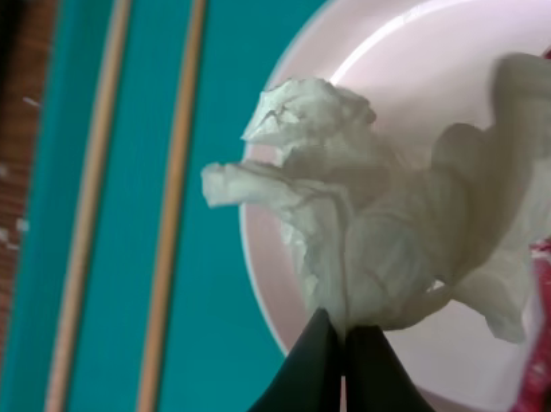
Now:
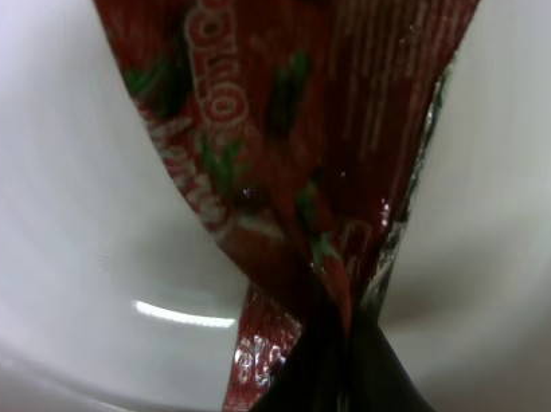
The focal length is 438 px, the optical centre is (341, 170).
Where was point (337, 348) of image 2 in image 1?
on the gripper
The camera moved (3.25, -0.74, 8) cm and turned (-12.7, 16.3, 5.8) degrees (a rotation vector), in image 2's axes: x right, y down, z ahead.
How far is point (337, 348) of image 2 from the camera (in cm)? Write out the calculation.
Match in image 1: it moves with the camera, so can't triangulate
Estimated depth ≈ 7.7 cm
